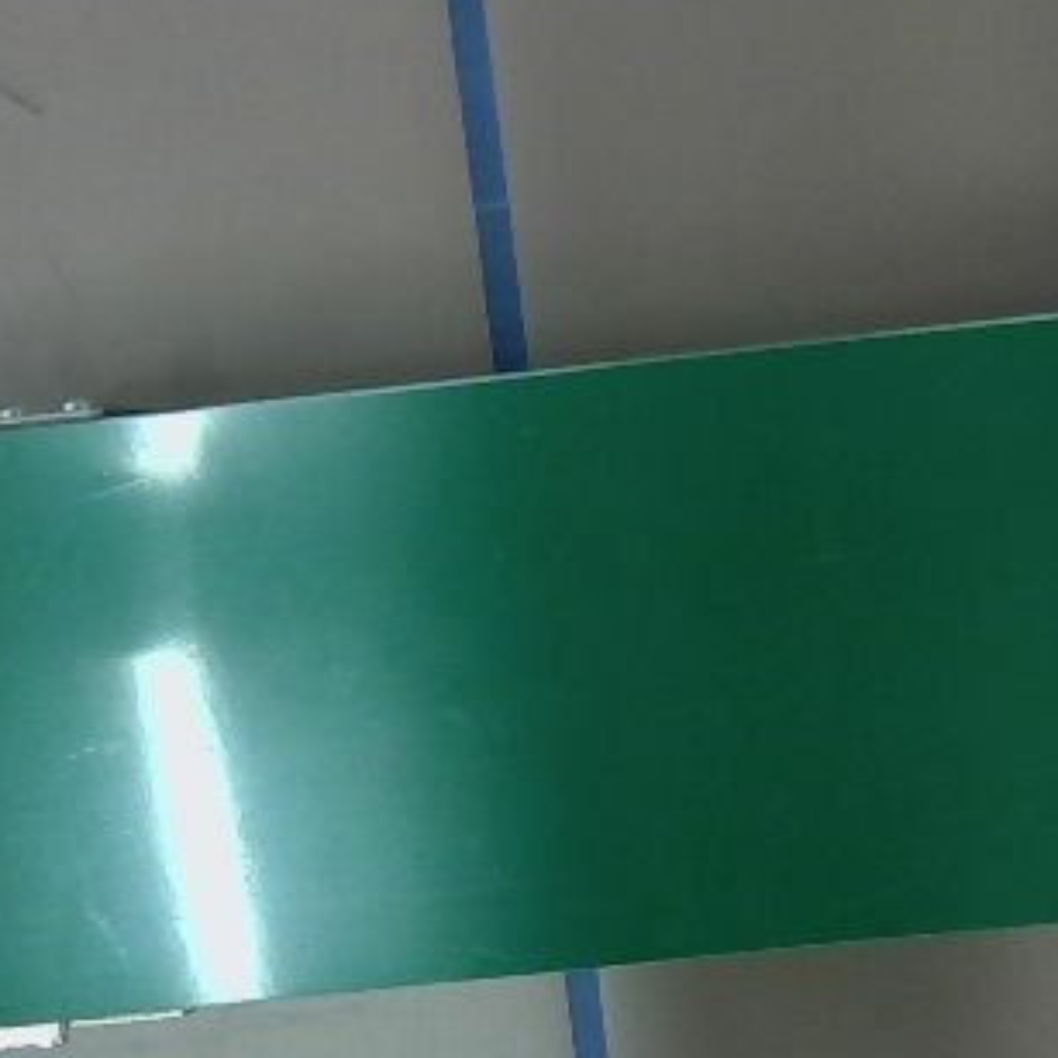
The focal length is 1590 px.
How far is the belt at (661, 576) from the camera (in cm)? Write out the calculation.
Real span ≈ 15.0 cm
Edge pixels: (638, 363), (702, 956)
Span in pixels = √((702 - 638)² + (956 - 363)²) = 596 px
Distance = focal length · real span / span in pixels = 1590 · 15.0 / 596 = 40.0 cm
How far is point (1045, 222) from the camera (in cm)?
44.5
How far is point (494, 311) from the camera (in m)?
0.451
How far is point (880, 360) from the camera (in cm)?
38.7
